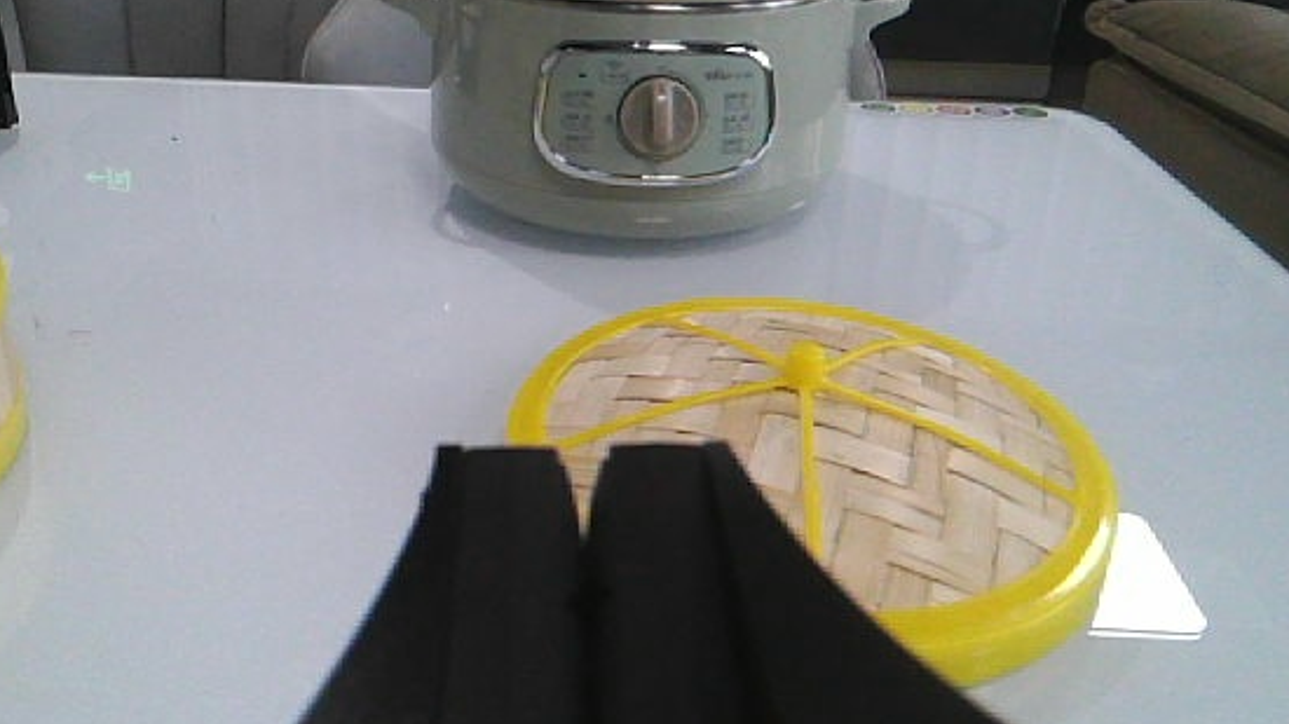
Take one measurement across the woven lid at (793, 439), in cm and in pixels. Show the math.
Physical span: about 21.9 cm
Endpoints: (569, 339), (1104, 578)
Span in the image = sqrt((1104 - 569)^2 + (578 - 339)^2) = 586 px
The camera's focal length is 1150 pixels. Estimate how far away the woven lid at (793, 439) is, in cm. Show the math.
Distance from the camera = focal length * physical span / span in the image = 1150 * 21.9 / 586 = 43.0 cm
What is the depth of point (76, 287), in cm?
57.1
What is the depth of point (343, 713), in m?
0.08
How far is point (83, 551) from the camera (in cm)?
39.4
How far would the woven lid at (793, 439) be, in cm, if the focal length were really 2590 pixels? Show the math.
Distance from the camera = focal length * physical span / span in the image = 2590 * 21.9 / 586 = 96.8 cm
